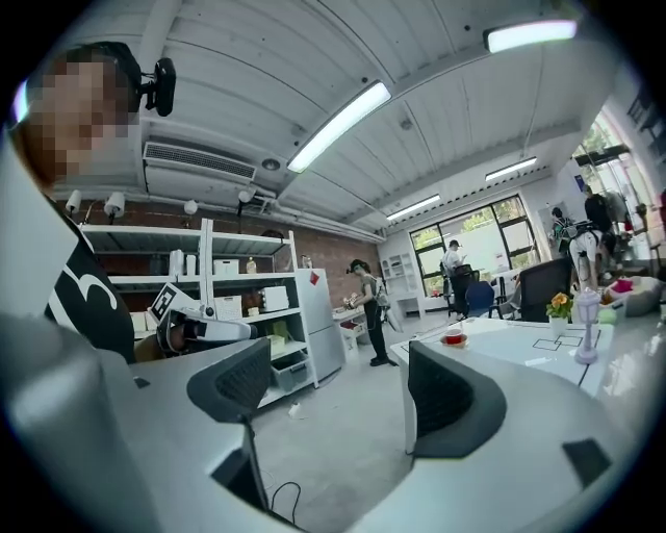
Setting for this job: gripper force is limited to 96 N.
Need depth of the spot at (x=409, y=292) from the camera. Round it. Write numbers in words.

fourteen feet

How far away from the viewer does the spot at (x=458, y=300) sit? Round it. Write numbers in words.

seven feet

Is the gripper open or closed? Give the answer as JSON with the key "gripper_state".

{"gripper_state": "open"}

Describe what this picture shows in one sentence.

A wide fisheye view of a bright indoor workspace with several people, white shelves along a brick wall, a white table with flowers and a lavender lantern-shaped object, and gripper jaws in the foreground.

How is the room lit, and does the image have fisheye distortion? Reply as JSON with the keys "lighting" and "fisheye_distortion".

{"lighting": "bright, from ceiling tube lights and windows", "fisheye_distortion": true}

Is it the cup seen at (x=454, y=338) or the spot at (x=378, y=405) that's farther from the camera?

the spot at (x=378, y=405)

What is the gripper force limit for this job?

The gripper force limit is 96 N.

